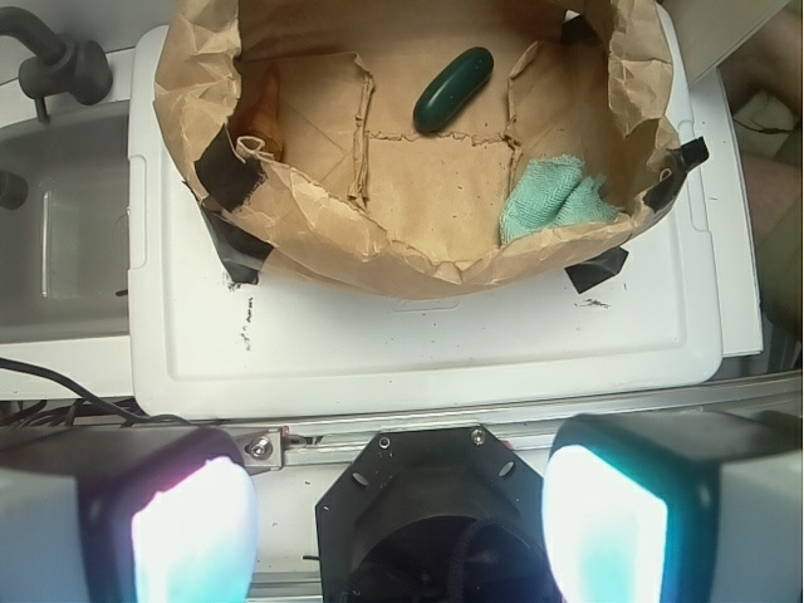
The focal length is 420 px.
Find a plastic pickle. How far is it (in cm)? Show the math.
Pixel: (454, 91)
Edges: (416, 130), (488, 51)
Span in the image = √((488 - 416)² + (130 - 51)²) = 107 px
Actual span ≈ 7.3 cm
Distance = focal length × actual span / span in the image = 420 × 7.3 / 107 = 28.7 cm
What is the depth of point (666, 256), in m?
0.285
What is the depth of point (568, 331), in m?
0.282
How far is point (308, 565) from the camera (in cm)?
27.3
